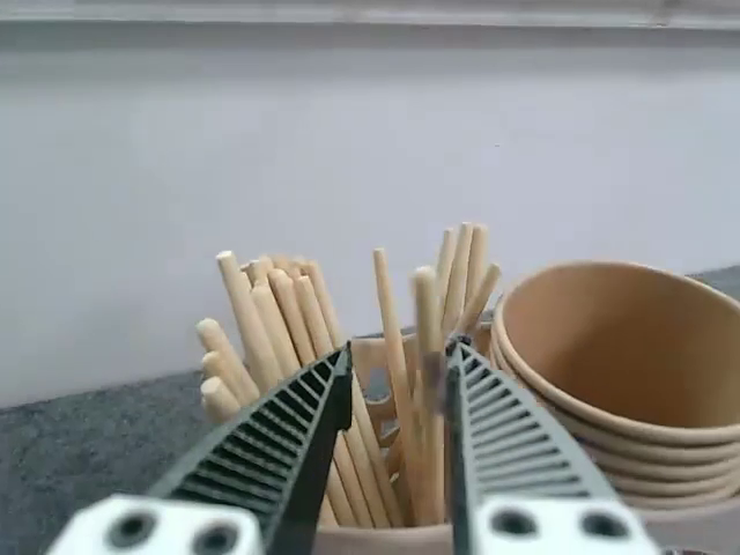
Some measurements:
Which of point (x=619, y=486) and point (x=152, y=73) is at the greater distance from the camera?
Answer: point (x=152, y=73)
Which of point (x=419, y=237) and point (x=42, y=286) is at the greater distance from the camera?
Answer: point (x=419, y=237)
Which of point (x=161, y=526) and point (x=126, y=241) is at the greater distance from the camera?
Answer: point (x=126, y=241)
